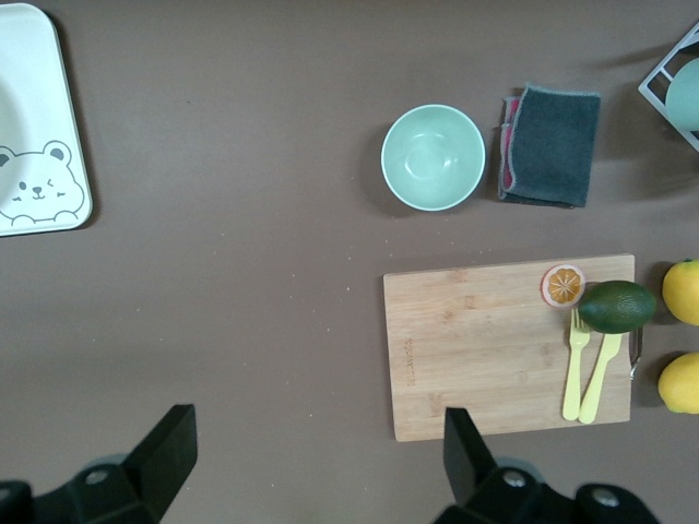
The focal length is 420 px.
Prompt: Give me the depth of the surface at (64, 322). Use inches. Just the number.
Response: 22.4

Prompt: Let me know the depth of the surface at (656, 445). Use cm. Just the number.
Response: 59.7

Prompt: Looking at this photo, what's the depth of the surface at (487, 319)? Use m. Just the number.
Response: 0.553

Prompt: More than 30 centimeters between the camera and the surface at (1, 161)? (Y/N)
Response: Y.

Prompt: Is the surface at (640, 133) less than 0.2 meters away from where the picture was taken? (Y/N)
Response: N.

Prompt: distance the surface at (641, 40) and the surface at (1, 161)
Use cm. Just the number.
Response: 80.9

